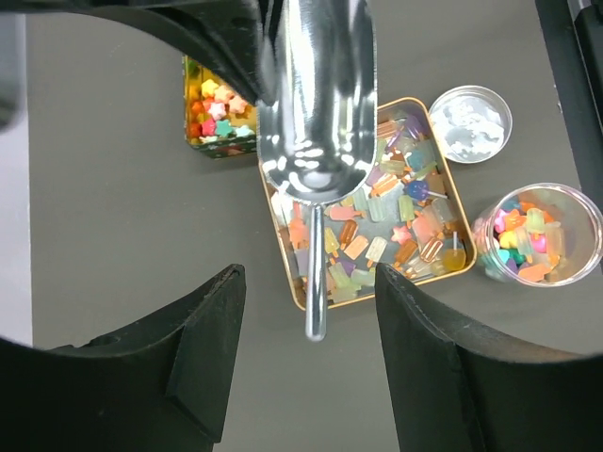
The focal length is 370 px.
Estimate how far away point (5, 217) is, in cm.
50.7
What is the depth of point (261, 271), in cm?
44.2
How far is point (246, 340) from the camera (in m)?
0.44
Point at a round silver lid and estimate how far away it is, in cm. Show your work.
Position in the image: (472, 120)
Edges: (434, 133), (511, 114)
Apparent span = √((511 − 434)² + (133 − 114)²) = 79 px
Real span ≈ 8.1 cm
Depth = focal length × real span ÷ apparent span = 370 × 8.1 ÷ 79 = 37.9 cm
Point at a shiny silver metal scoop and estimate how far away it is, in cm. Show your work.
Position in the image: (317, 129)
Edges: (263, 170), (370, 170)
Apparent span = 370 − 263 = 107 px
Real span ≈ 5.3 cm
Depth = focal length × real span ÷ apparent span = 370 × 5.3 ÷ 107 = 18.3 cm
